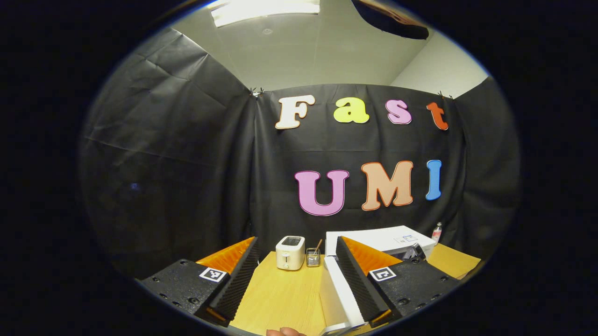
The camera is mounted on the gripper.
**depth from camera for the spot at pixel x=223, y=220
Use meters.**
0.673 meters

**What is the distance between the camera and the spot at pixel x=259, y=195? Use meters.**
0.914 meters

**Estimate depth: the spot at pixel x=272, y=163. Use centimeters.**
94.8 centimeters

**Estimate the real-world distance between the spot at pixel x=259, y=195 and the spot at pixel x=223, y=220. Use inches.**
12.1 inches

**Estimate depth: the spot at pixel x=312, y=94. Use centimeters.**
99.2 centimeters

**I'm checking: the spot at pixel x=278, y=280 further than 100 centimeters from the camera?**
No

